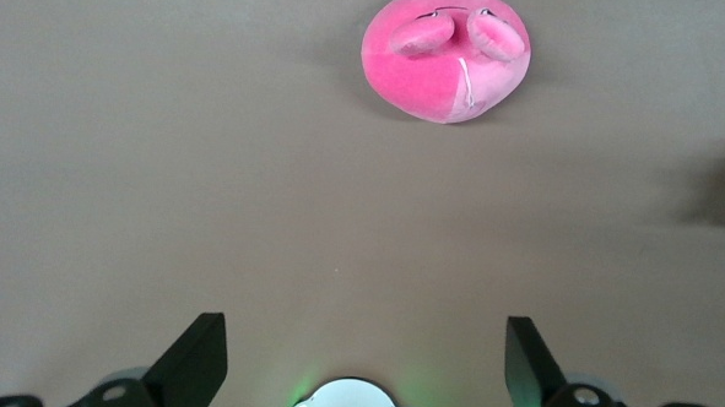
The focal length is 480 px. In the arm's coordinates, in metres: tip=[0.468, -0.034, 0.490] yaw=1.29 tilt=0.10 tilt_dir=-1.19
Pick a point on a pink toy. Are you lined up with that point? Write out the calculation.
Pink toy: pixel (445, 52)
Spot straight below the gripper: (415, 161)
Error right in the image ~ 0.036 m
Error up in the image ~ 0.128 m
Image right, in the arm's axes = (cos(yaw), sin(yaw)) = (cos(1.29), sin(1.29)) = (0.277, 0.961)
Image up, in the arm's axes = (-sin(yaw), cos(yaw)) = (-0.961, 0.277)
Move = error right * image right + error up * image up = 0.036 * (0.277, 0.961) + 0.128 * (-0.961, 0.277) = (-0.113, 0.070) m
Goal = tip + move = (0.468, -0.034) + (-0.113, 0.070) = (0.355, 0.036) m
Length of the move = sqrt((-0.113)**2 + 0.070**2) = 0.133 m
Lined up (within 0.02 m)? 0.133 >= 0.02, so no
